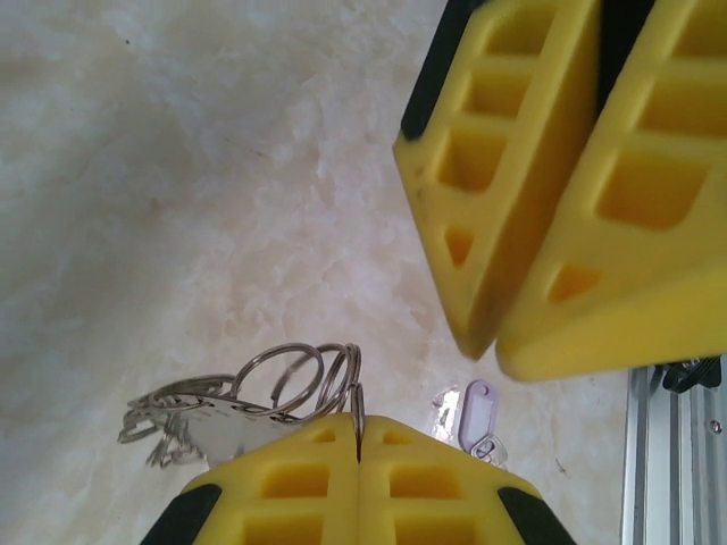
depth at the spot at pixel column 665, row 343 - 0.061m
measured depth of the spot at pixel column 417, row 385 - 0.286m
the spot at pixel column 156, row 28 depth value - 0.332m
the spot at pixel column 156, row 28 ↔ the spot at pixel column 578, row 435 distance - 0.425m
